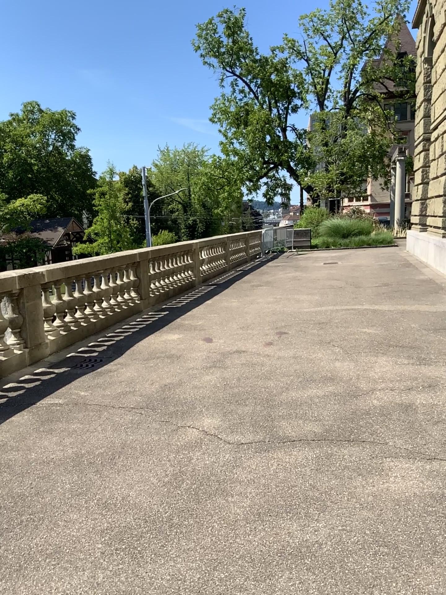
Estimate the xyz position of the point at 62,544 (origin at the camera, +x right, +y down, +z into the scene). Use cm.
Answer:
(-77, 121, 238)

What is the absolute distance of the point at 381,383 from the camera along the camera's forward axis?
4.22 meters

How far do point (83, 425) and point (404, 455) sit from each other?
2288 mm

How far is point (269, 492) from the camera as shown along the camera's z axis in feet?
8.84

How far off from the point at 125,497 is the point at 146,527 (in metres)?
0.32

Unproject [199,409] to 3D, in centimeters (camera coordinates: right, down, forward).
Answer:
(-18, 95, 398)

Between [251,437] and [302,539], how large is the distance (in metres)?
1.13

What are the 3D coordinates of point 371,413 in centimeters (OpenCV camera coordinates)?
(109, 90, 362)

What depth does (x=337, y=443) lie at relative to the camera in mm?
3195

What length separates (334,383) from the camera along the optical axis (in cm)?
433

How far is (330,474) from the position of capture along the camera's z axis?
9.30 feet

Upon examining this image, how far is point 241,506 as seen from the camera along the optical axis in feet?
8.48

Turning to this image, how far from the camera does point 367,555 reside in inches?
84.5

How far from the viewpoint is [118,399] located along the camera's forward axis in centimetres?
433

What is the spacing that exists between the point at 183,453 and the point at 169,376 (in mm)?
1809

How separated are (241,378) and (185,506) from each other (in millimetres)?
2149

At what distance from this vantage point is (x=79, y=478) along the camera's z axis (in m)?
2.97
